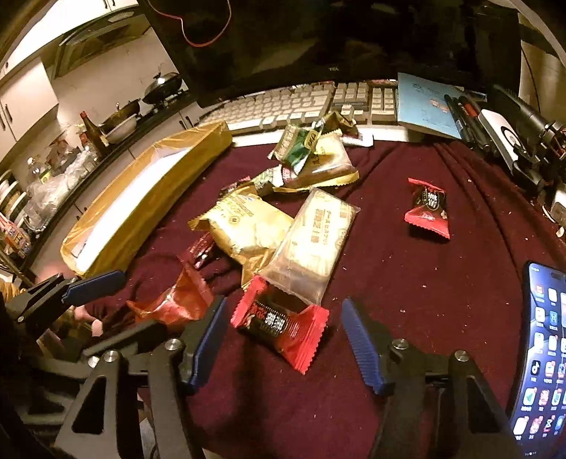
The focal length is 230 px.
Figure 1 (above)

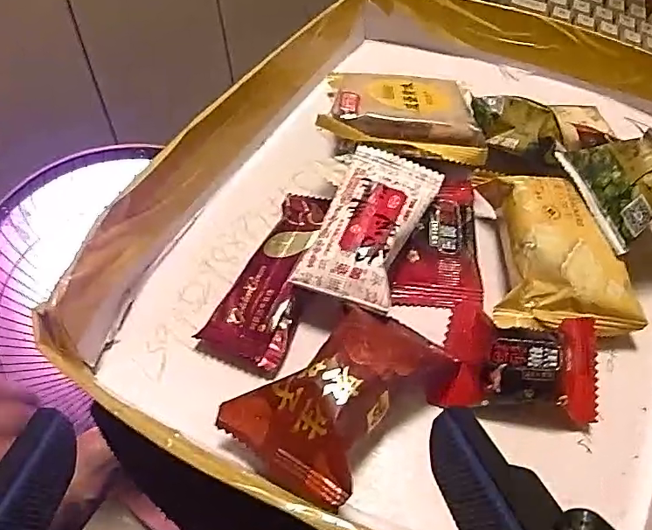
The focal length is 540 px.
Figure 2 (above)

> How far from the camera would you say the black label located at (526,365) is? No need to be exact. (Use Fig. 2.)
17 cm
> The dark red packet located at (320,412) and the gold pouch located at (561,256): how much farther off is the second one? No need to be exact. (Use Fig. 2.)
4 cm
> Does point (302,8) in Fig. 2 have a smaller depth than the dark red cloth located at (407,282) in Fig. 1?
no
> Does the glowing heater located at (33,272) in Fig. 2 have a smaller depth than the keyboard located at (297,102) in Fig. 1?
no
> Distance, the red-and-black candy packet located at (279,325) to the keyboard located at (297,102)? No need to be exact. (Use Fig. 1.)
35 cm
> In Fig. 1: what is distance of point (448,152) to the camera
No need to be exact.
19 cm
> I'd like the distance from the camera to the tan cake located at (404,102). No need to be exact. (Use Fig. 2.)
25 cm
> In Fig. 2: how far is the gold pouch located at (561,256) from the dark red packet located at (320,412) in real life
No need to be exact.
11 cm
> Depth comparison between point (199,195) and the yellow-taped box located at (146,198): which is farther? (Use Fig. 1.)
point (199,195)
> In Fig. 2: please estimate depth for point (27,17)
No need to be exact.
72 cm
